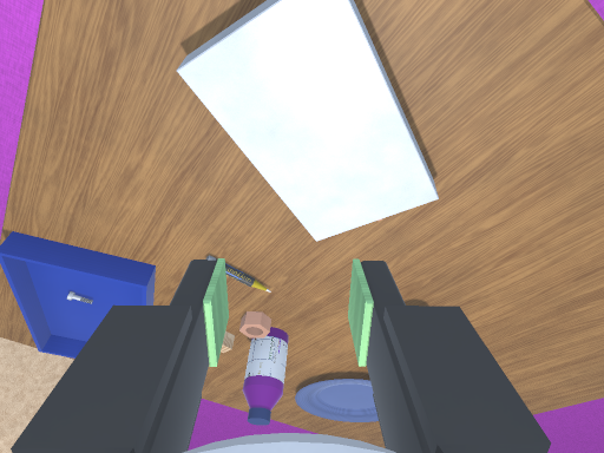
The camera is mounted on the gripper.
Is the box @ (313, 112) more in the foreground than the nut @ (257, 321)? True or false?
True
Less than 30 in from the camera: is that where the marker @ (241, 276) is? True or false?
True
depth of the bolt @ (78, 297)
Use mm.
522 mm
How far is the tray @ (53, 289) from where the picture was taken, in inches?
20.6 in
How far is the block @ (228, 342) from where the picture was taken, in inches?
22.6 in
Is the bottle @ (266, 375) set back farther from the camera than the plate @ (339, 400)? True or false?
False
